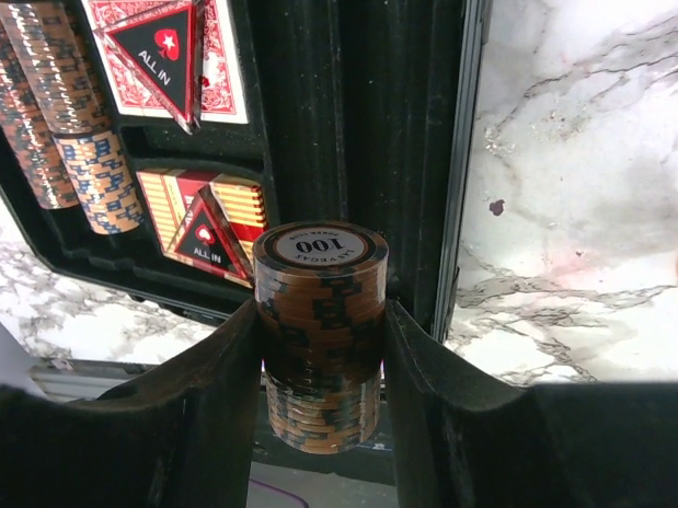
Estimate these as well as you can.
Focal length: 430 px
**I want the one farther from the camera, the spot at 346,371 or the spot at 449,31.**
spot at 449,31

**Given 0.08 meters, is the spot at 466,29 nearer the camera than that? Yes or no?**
No.

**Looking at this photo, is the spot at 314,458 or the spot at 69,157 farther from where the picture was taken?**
spot at 314,458

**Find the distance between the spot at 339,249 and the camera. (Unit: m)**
0.128

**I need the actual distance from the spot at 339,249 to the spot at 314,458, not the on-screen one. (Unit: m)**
0.393

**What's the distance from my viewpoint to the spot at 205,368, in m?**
0.088

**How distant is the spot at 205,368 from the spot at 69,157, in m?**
0.238

